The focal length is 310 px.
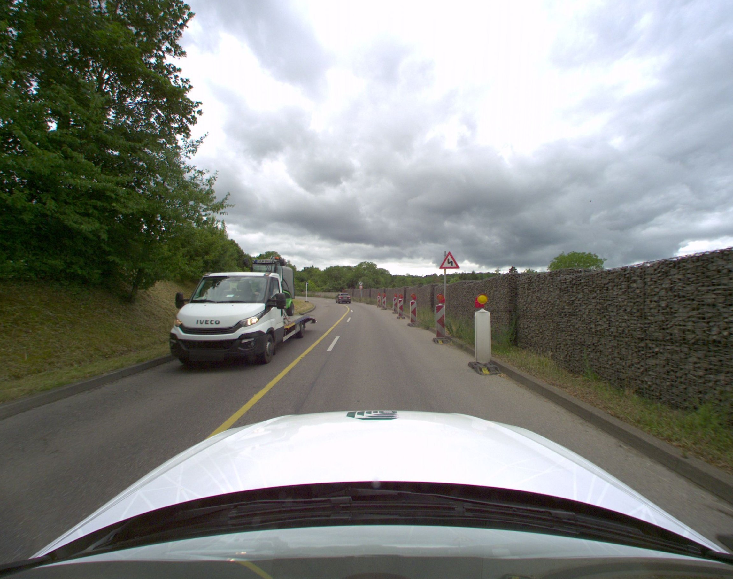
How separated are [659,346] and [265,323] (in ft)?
22.9

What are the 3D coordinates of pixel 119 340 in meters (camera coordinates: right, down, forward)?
(-6.52, 1.32, 8.20)

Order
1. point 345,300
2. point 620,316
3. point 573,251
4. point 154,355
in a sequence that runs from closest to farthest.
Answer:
point 620,316 < point 154,355 < point 345,300 < point 573,251

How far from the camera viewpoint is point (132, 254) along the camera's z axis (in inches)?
452

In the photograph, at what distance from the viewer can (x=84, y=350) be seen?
7130 mm

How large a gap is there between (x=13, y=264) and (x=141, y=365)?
3.69 metres

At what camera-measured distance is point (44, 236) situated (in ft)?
26.3

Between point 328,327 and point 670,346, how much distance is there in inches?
480

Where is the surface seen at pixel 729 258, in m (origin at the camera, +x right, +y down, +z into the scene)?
(3.79, -0.32, 3.21)

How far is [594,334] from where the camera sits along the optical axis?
5.08 m

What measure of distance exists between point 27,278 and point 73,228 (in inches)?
65.7

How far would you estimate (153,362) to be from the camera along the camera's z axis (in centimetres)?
690

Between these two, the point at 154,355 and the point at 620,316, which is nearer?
the point at 620,316

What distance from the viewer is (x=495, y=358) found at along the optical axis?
6642mm

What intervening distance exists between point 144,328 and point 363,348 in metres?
6.75

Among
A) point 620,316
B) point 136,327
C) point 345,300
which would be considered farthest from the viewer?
point 345,300

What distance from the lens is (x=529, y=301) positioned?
24.6 feet

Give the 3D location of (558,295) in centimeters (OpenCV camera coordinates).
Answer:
(375, 13, 603)

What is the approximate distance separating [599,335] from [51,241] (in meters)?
13.1

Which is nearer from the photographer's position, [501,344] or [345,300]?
[501,344]

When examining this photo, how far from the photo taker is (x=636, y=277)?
4316 mm

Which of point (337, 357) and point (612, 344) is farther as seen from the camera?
point (337, 357)

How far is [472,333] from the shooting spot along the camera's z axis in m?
7.99
